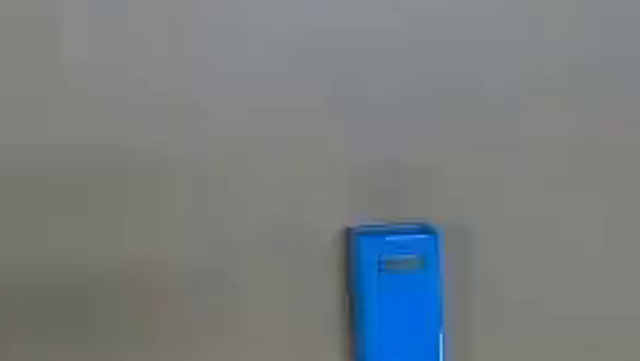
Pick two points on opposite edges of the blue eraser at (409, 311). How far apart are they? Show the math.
True size ≈ 5.7 cm
Endpoints: (351, 315), (442, 310)
Apparent size = √((442 − 351)² + (315 − 310)²) = 91 px
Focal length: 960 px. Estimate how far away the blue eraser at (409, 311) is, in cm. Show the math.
Distance from the camera = focal length × true size ÷ apparent size = 960 × 5.7 ÷ 91 = 60.1 cm
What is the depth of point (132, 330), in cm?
63.0
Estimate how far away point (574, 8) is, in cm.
62.1
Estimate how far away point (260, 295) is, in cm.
63.0
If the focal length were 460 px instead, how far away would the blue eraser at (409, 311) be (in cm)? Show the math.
Distance from the camera = focal length × true size ÷ apparent size = 460 × 5.7 ÷ 91 = 28.8 cm
